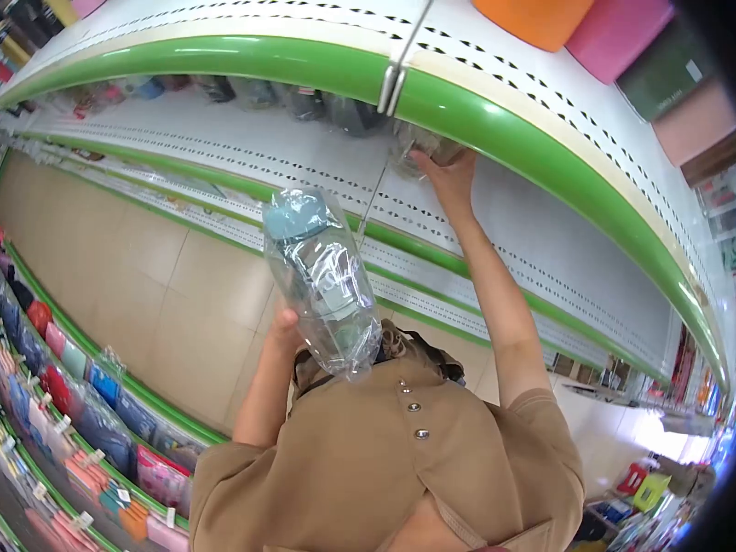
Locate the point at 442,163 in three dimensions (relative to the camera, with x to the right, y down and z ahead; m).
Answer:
(0.104, -0.151, 0.353)

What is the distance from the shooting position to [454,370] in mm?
523

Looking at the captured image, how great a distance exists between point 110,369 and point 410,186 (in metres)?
1.756

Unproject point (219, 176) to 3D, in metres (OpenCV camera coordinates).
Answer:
(-0.261, -0.180, 0.432)

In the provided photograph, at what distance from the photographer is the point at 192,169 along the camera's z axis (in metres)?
0.440

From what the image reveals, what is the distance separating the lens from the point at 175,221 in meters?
1.229

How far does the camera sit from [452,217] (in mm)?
378

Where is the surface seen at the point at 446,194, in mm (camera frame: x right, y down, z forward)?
(109, -110, 363)

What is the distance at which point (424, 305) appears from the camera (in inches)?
48.01

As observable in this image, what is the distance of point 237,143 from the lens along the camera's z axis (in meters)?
0.433

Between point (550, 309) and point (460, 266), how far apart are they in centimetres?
20.9

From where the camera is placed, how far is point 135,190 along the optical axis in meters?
1.144

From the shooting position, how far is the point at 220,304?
1.571 meters

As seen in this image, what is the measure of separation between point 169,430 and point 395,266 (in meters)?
1.354

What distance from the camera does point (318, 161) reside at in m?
0.443
